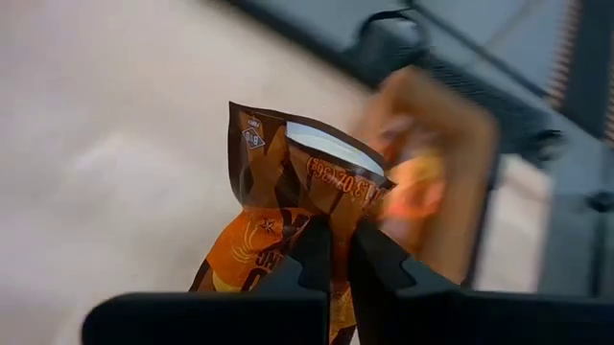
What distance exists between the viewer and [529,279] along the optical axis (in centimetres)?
39.4

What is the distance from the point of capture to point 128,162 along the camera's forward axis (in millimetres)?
271

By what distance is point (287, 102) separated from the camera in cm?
32.7

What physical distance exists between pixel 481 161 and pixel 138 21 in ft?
1.211

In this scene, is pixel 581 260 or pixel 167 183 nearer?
pixel 167 183

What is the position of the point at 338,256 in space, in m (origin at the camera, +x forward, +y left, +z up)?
(0.092, -0.009, -0.024)

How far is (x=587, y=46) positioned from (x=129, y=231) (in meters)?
2.693

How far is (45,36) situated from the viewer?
265mm

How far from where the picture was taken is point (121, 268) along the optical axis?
0.842 feet

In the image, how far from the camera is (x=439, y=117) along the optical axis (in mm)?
338

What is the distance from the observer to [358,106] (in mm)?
354

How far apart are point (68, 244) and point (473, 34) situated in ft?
6.333

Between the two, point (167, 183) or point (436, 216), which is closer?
point (167, 183)

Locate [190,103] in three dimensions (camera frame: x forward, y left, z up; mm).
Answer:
(295, 113, 67)

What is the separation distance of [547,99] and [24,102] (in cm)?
220.4

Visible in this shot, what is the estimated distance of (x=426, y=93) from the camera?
318 millimetres

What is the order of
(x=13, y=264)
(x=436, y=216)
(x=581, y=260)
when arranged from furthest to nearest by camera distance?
1. (x=581, y=260)
2. (x=436, y=216)
3. (x=13, y=264)
